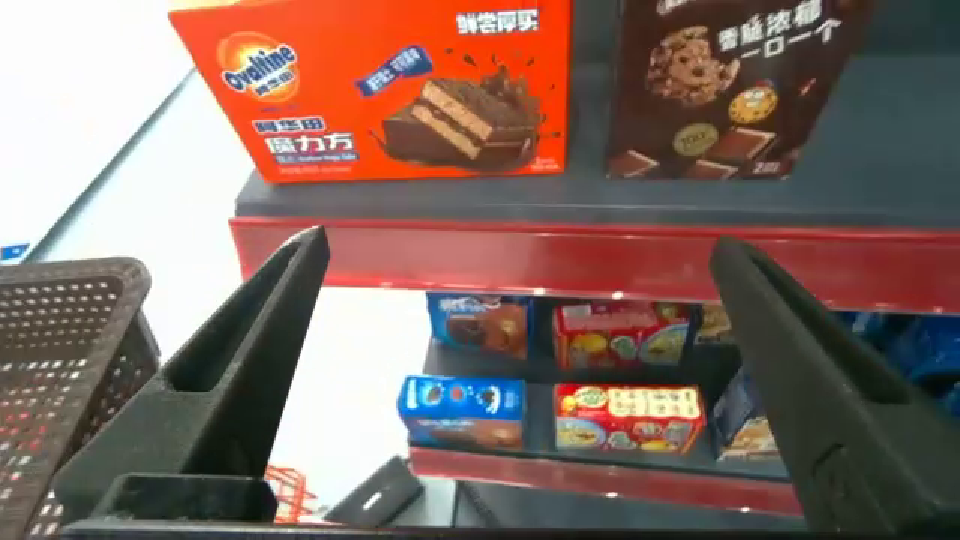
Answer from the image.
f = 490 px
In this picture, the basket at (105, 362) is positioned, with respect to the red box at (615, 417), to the left.
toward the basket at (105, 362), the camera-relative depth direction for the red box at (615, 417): closer
